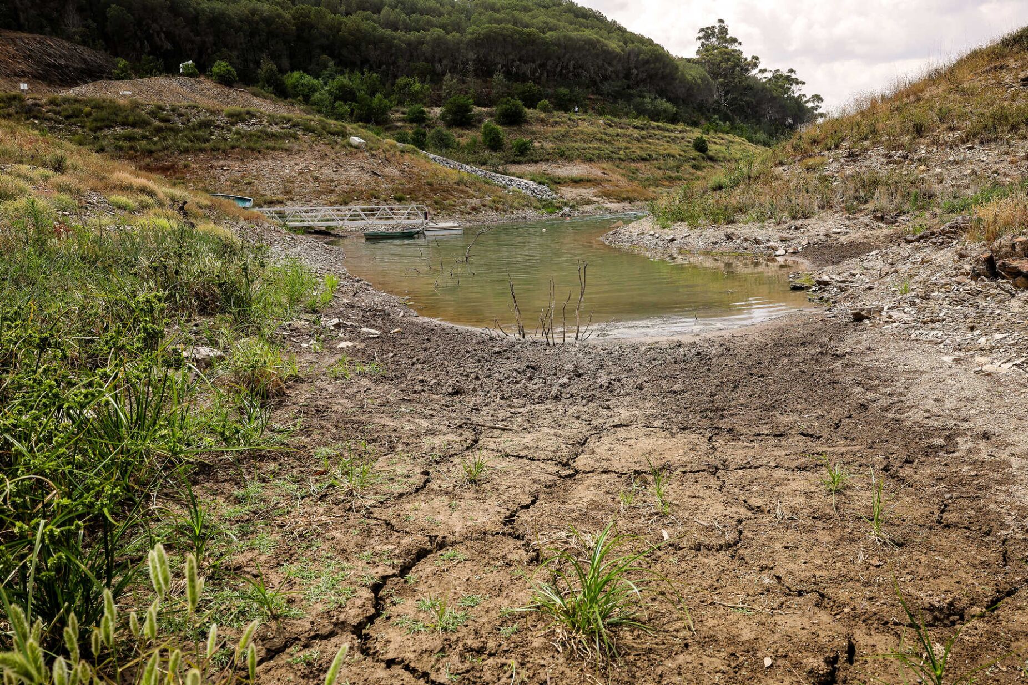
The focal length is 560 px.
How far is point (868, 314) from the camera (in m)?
5.72
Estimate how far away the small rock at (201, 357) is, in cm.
397.5
